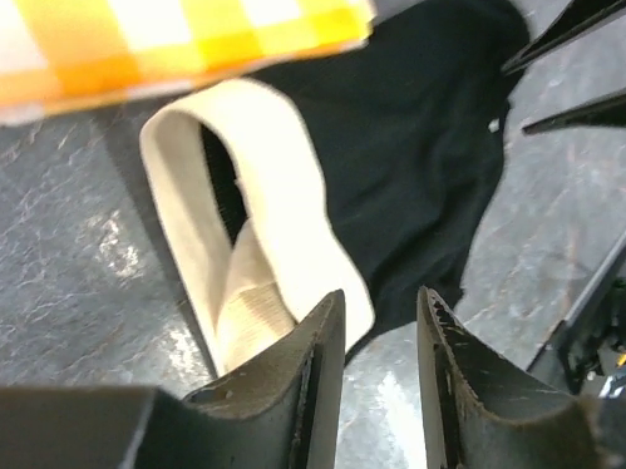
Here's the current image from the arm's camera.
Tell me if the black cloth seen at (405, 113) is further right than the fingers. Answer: Yes.
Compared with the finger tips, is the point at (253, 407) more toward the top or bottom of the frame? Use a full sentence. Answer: The point at (253, 407) is nearer the bottom of the frame than the finger tips.
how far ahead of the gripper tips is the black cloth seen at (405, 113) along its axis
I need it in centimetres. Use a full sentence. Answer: In the gripper's forward direction, the gap from the tips to the black cloth seen at (405, 113) measures 12.9 cm.
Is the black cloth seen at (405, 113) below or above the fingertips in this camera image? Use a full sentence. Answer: The black cloth seen at (405, 113) appears above the fingertips in the camera image.
